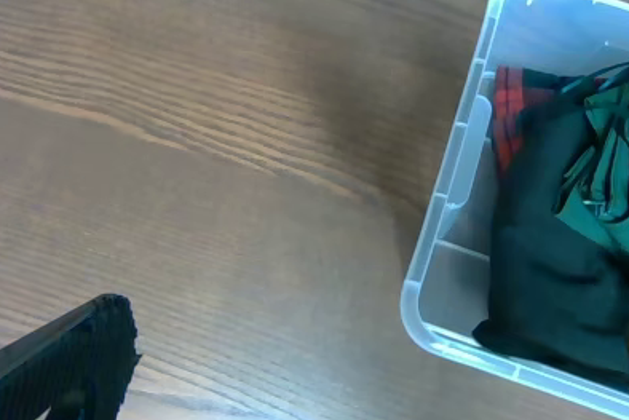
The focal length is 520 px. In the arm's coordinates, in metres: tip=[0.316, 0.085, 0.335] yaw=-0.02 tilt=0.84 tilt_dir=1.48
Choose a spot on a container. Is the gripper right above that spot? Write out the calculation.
Container: at (559, 29)
Going straight down, the gripper lands at: (329, 334)
Offset right in the picture ≈ 0.177 m
Offset up in the picture ≈ 0.233 m
Picture right, in the arm's axes = (cos(yaw), sin(yaw)) = (cos(-0.02), sin(-0.02)) = (1.000, -0.020)
Picture up, in the arm's axes = (-sin(yaw), cos(yaw)) = (0.020, 1.000)
Move = offset right * picture right + offset up * picture up = 0.177 * (1.000, -0.020) + 0.233 * (0.020, 1.000) = (0.182, 0.229) m
Target = tip + move = (0.316, 0.085) + (0.182, 0.229) = (0.498, 0.314) m
Distance to move = sqrt(0.182^2 + 0.229^2) = 0.293 m
Lined up (within 0.02 m)? 0.293 >= 0.02, so no
